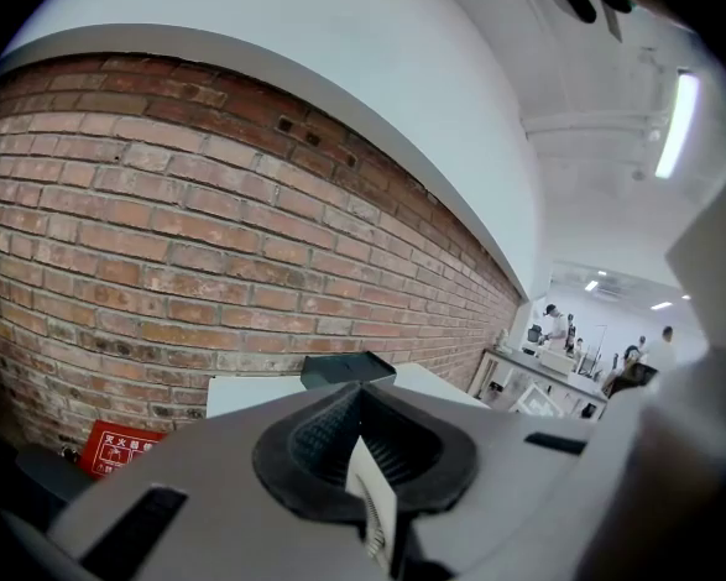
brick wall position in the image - (210, 246)
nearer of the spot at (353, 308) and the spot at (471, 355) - The spot at (353, 308).
